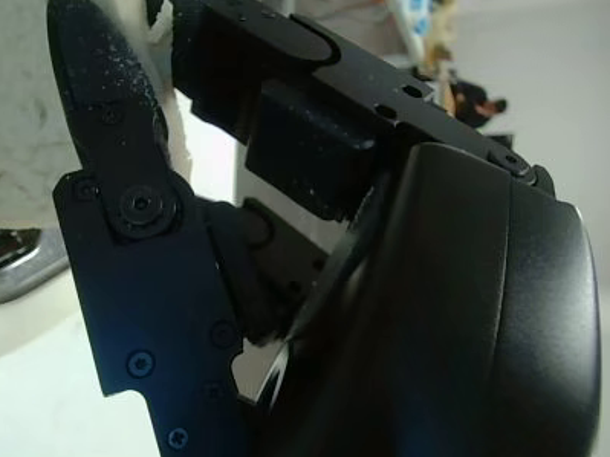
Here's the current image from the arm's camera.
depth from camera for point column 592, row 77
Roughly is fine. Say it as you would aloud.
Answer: four hundred one centimetres
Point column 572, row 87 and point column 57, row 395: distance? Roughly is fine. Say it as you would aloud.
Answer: four hundred fifty-nine centimetres
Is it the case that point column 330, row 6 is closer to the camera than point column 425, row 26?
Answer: no
